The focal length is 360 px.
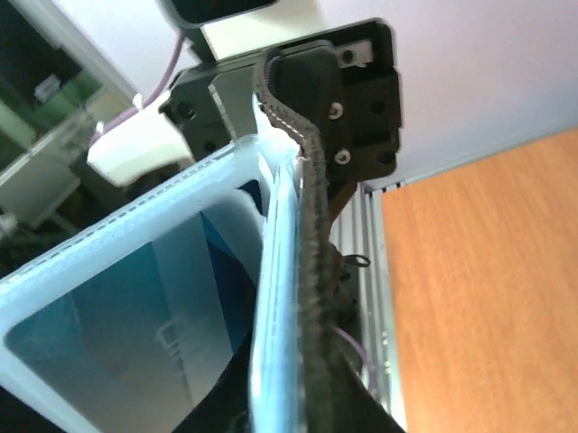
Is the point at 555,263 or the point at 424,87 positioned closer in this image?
the point at 555,263

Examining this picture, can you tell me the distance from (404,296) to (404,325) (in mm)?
46

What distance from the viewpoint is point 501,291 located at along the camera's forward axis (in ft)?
1.50

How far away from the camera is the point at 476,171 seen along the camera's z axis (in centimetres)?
60.5

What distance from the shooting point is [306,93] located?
0.408 feet

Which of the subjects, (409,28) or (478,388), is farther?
(409,28)

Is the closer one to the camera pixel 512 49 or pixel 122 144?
pixel 122 144

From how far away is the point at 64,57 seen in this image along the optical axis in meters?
0.70

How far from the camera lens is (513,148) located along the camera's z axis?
59.5 centimetres

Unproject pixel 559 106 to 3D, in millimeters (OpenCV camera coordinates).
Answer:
(471, -185, 605)

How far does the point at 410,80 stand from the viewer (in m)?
0.60

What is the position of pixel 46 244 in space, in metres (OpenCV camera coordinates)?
(-2.228, 0.289, 3.264)

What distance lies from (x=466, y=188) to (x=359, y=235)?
7.74 inches

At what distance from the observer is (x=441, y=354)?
447mm

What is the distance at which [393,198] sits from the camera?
2.205 feet

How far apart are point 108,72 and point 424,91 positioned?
1.853 ft

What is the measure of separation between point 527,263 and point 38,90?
2.925ft

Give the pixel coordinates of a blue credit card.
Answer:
(136, 334)
